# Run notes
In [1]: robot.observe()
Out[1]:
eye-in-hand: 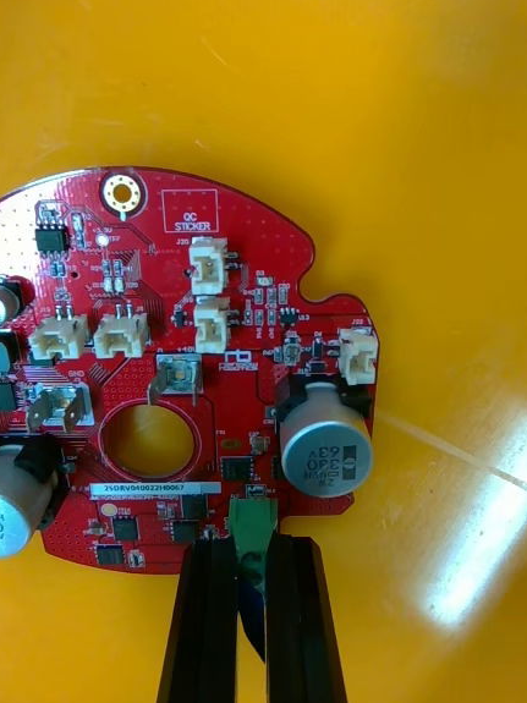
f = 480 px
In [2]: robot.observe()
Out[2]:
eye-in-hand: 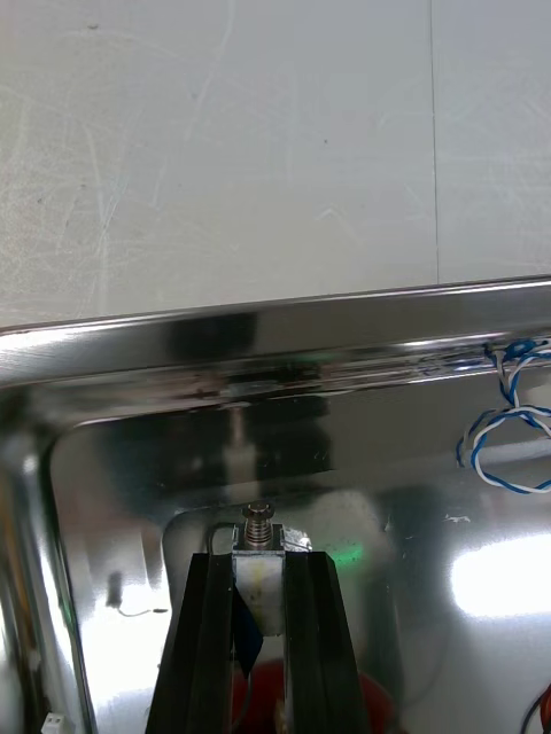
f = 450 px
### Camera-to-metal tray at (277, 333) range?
96 mm

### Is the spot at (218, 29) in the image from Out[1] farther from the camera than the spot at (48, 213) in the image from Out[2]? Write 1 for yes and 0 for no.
0

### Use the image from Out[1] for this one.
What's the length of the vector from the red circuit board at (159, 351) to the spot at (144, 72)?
54 mm

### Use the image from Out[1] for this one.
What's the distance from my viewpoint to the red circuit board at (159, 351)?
92 mm

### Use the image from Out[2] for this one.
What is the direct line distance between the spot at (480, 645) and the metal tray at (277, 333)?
135 mm

